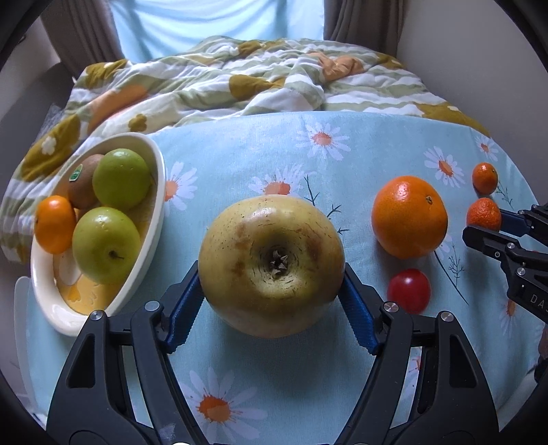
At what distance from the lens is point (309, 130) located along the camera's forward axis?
200 millimetres

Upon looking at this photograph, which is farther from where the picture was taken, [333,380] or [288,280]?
[333,380]

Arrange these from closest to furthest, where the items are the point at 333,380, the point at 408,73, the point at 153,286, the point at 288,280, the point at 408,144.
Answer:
the point at 288,280 → the point at 333,380 → the point at 153,286 → the point at 408,144 → the point at 408,73

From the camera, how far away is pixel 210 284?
7.9cm

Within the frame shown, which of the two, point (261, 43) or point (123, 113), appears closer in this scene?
point (123, 113)

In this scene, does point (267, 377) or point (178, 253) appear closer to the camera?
point (267, 377)

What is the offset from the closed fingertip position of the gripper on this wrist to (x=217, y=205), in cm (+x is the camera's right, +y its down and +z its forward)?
(-4.2, -3.8, 3.2)

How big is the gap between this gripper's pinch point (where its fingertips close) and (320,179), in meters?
0.081

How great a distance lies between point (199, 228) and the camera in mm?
153

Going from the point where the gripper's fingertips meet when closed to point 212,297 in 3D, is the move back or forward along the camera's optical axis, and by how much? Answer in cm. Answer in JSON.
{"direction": "back", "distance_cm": 5.0}

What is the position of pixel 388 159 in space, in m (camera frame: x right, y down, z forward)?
(0.113, -0.048, 0.178)

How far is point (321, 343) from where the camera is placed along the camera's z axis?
4.28 inches

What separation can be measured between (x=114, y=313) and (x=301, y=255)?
0.116 metres

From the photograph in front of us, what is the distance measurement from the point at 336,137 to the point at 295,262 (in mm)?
158

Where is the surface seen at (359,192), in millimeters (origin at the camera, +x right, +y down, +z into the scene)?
(71, -14, 162)

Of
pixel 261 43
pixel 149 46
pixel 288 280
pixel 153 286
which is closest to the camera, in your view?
pixel 288 280

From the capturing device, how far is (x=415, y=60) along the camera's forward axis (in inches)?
27.48

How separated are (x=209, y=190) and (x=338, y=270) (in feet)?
0.408

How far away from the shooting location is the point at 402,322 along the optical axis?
0.059 metres

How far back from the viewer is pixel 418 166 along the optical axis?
173 mm

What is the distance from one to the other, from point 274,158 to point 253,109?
0.288 m

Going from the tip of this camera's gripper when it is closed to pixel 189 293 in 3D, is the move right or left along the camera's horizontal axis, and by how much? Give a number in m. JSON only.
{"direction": "left", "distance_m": 0.036}

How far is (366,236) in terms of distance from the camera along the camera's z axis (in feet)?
0.468

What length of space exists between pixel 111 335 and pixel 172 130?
0.224 metres

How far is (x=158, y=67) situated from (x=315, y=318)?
0.864 m

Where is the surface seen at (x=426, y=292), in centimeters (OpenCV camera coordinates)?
(9.5, 5.1, 9.6)

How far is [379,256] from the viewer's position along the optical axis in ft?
0.440
